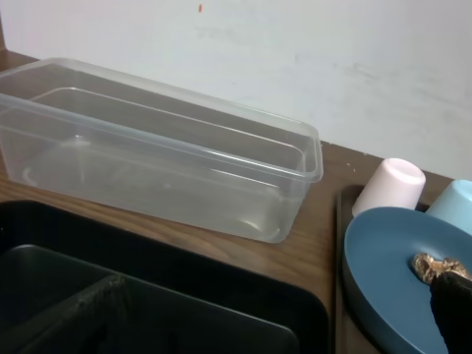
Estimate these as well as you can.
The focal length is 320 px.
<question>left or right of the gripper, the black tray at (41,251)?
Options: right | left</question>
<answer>left</answer>
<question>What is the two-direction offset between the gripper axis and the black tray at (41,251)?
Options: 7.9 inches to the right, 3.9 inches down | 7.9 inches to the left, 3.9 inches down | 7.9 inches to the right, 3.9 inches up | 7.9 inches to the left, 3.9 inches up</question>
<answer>7.9 inches to the left, 3.9 inches down</answer>
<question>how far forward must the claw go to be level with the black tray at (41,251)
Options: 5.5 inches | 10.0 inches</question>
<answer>5.5 inches</answer>
